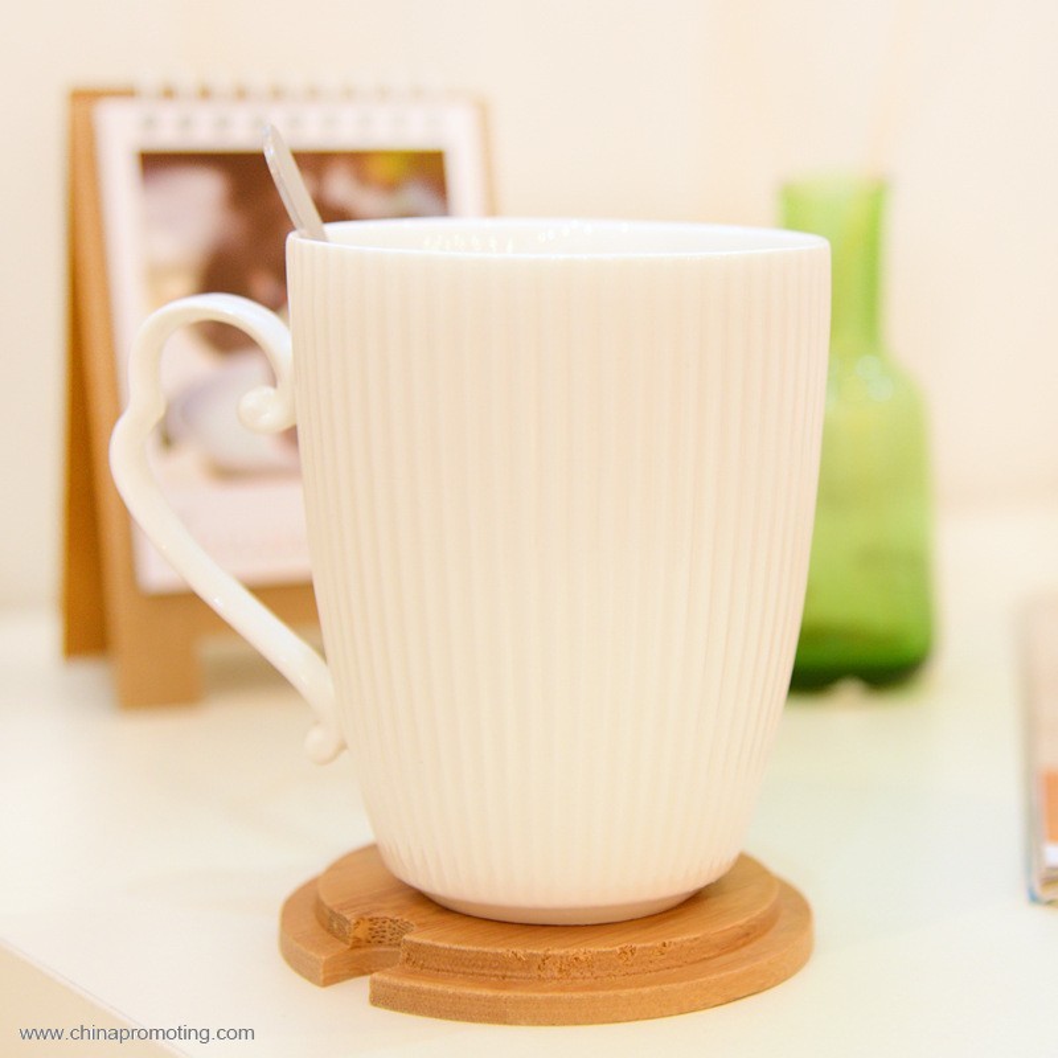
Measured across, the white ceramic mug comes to 95 mm.
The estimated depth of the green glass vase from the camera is 544 mm.
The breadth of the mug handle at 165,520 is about 31 mm.
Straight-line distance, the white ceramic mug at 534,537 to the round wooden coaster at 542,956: 66 mm.
